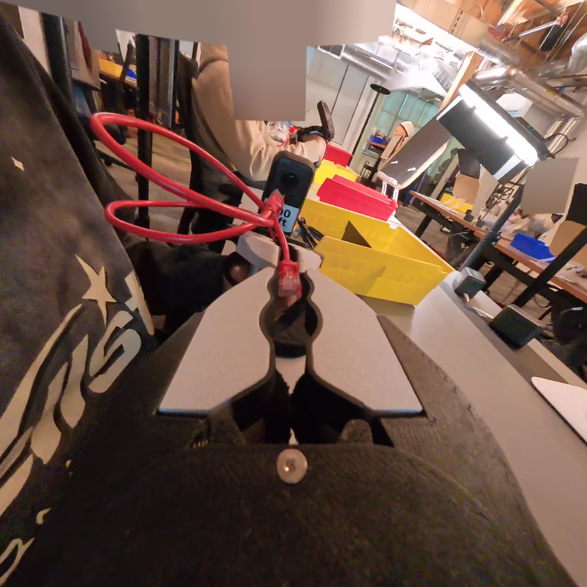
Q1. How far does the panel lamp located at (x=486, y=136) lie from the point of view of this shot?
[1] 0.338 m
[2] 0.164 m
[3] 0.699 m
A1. [3]

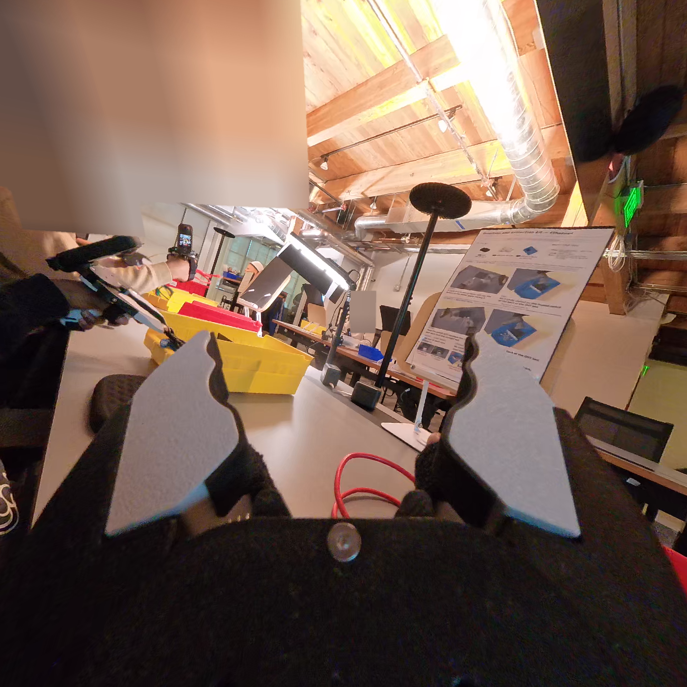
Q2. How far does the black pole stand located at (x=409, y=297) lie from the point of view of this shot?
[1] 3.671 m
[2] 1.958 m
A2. [2]

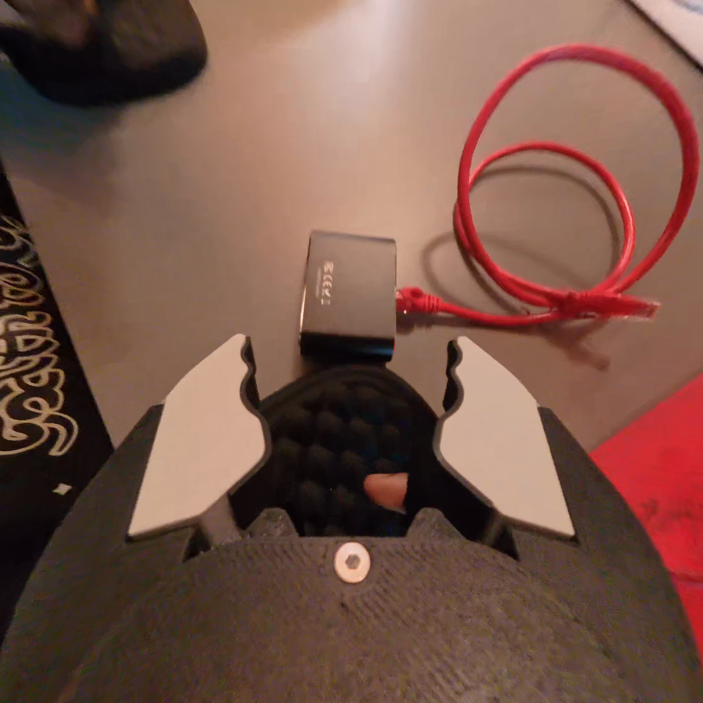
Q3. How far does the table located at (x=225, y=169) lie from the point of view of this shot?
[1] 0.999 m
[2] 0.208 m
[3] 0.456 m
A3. [2]

